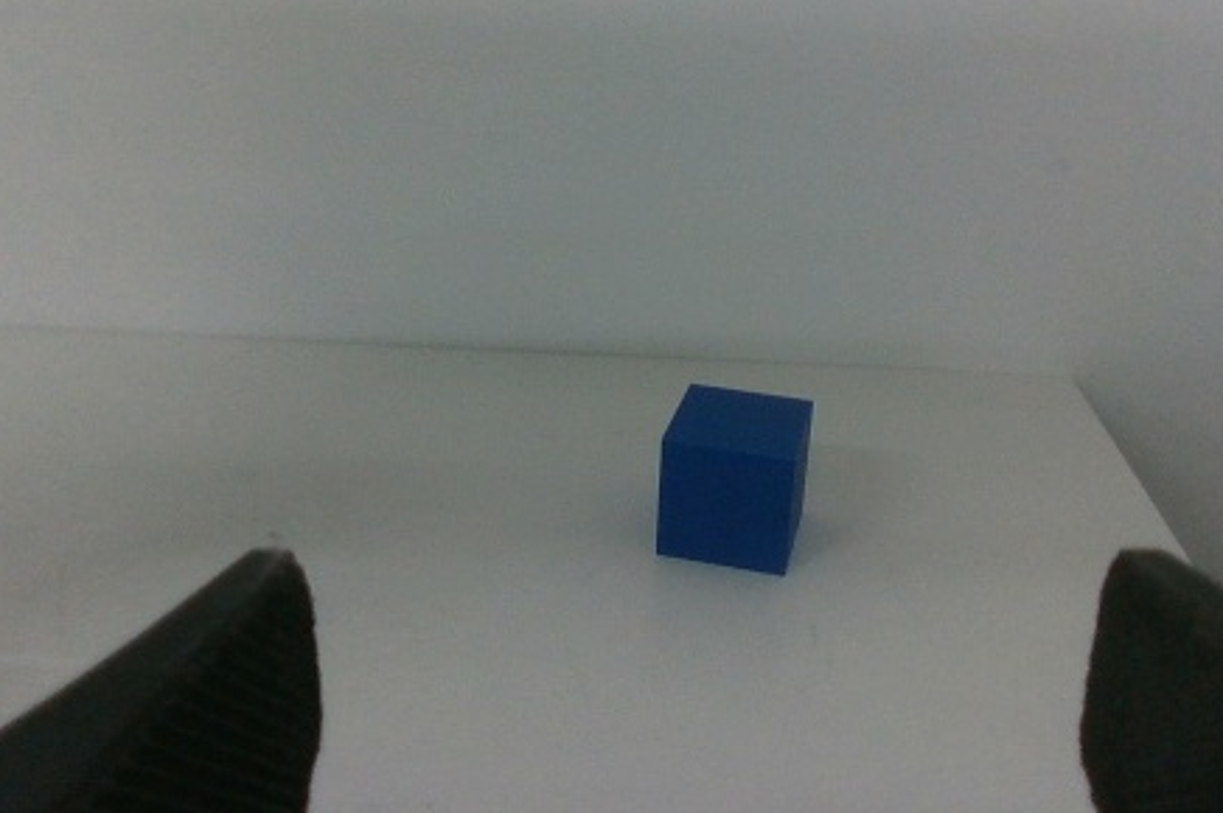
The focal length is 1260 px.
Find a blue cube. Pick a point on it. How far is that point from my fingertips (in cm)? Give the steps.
Where the fingertips would meet: pixel (696, 656), depth ≈ 11.9 cm
Blue cube: pixel (739, 433), depth ≈ 46.8 cm
Ahead = object depth − fingertip depth = 46.8 − 11.9 = 34.9 cm
Right of the fingertips ≈ 3.7 cm
Down from the fingertips ≈ 1.2 cm
Straight-line distance = √(ahead² + right² + down²) = √(34.9² + 3.7² + 1.2²) = 35.1 cm
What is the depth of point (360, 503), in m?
0.517
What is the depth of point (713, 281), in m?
0.644
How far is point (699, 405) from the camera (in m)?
0.490
